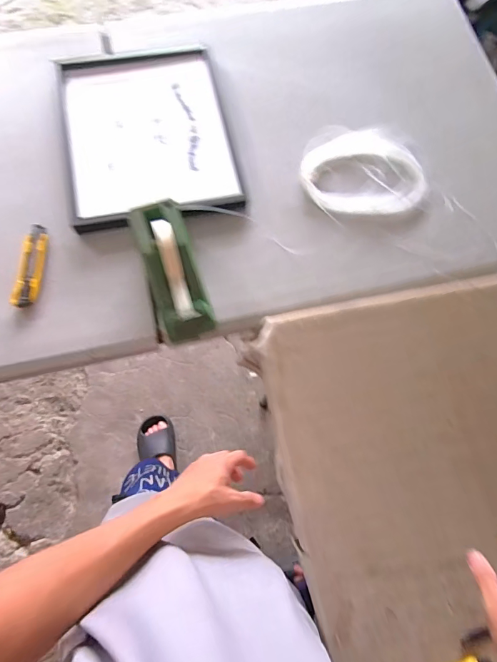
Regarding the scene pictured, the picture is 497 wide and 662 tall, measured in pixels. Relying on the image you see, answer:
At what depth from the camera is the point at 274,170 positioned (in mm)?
758

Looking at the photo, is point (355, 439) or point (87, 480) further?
point (87, 480)

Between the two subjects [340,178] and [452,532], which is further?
[340,178]

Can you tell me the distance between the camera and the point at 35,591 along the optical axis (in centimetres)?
30.7

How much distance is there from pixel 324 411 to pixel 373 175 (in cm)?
44.3

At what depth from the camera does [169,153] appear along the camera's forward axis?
747 mm

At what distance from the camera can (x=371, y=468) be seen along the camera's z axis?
61.7cm

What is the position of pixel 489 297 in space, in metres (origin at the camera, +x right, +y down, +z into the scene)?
(0.397, -0.056, 0.675)

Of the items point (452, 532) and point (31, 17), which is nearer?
point (452, 532)

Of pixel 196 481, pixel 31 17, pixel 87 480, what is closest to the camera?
pixel 196 481

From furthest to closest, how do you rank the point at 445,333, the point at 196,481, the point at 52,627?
the point at 445,333
the point at 196,481
the point at 52,627

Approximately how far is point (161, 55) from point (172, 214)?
43.1 cm

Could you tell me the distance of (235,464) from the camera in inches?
20.36

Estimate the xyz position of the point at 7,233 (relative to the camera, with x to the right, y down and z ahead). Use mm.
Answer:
(-448, -181, 761)

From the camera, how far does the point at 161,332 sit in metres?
0.663

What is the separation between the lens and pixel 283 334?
0.657m

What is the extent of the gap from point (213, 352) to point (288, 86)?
2.788 ft

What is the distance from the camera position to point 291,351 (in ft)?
2.127

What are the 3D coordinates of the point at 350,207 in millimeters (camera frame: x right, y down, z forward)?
(185, -222, 738)

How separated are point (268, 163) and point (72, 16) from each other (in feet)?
5.987

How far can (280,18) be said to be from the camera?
893mm

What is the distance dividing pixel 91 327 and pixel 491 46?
1.824 m

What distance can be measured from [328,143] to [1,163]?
0.630 m
